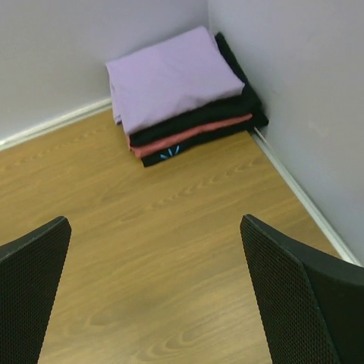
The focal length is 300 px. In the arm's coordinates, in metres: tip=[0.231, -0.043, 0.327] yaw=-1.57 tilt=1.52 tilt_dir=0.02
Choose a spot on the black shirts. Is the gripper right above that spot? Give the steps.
Black shirts: pixel (198, 115)
Spot straight below the gripper: (205, 336)
Gap right in the picture ≈ 0.022 m, after correcting for the viewing angle (in raw pixels, the point is left of the landing spot)
Gap up in the picture ≈ 0.344 m
Picture right, in the arm's axes = (cos(yaw), sin(yaw)) = (cos(-1.57), sin(-1.57)) = (0.001, -1.000)
Picture up, in the arm's axes = (-sin(yaw), cos(yaw)) = (1.000, 0.001)
Move = gap right × picture right + gap up × picture up = 0.022 × (0.001, -1.000) + 0.344 × (1.000, 0.001) = (0.344, -0.022) m
Goal = tip + move = (0.231, -0.043) + (0.344, -0.022) = (0.575, -0.065) m
Distance to move = √(0.344² + (-0.022)²) = 0.345 m
Lined up (within 0.02 m)? 0.345 ≥ 0.02, so no
